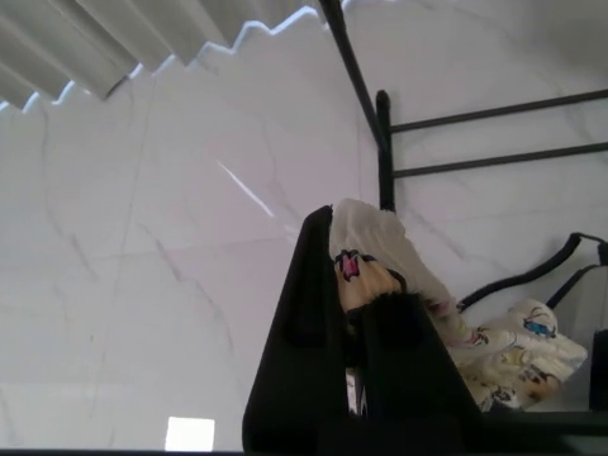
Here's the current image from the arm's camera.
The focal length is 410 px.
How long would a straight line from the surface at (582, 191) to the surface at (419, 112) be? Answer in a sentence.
The distance separating the surface at (582, 191) and the surface at (419, 112) is roughly 46.0 cm.

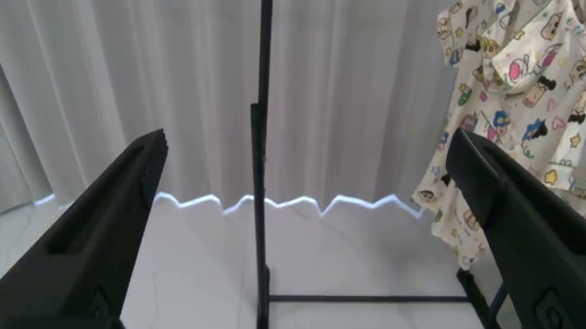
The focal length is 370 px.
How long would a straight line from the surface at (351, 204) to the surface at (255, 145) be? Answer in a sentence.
The distance separating the surface at (351, 204) and the surface at (255, 145) is roughly 102.2 cm.

